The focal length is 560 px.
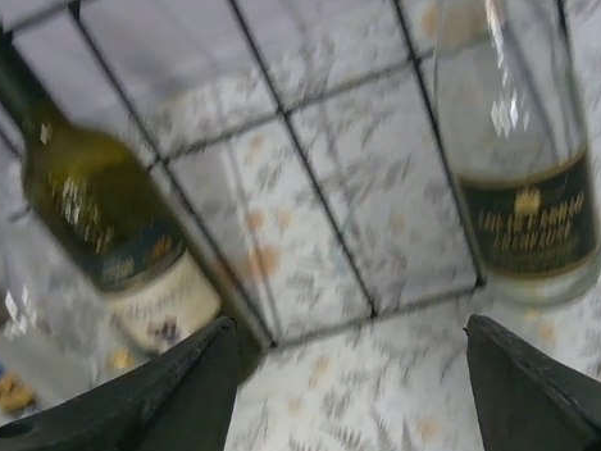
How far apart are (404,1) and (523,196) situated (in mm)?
258

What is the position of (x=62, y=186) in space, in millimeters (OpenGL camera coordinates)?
(-137, 22, -336)

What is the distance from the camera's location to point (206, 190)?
1.682 feet

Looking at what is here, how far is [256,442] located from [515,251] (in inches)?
10.44

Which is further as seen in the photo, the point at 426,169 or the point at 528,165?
the point at 426,169

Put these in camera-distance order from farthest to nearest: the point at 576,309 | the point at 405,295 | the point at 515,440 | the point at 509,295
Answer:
the point at 405,295 > the point at 576,309 > the point at 509,295 > the point at 515,440

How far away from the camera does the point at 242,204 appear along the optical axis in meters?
0.50

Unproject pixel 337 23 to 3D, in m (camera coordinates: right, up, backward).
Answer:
(0.034, 0.179, -0.503)

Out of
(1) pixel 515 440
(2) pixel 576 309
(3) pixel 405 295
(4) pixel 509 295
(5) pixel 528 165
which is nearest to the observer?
(1) pixel 515 440

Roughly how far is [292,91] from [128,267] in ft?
0.76

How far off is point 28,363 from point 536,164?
35.4 cm

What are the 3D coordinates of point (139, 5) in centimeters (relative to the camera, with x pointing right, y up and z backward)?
(-12.5, 17.1, -45.8)

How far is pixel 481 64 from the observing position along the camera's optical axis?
11.40 inches

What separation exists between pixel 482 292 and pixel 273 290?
0.567ft

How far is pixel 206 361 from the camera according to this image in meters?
0.12

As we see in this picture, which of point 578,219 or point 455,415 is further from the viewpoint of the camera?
point 455,415

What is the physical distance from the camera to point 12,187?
1.925 feet

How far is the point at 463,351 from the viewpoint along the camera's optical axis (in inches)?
16.24

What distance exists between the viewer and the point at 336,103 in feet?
1.60

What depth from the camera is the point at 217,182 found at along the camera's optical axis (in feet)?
1.68

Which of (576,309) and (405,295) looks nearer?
(576,309)

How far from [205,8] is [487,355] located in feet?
1.41

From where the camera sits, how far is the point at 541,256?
1.060ft
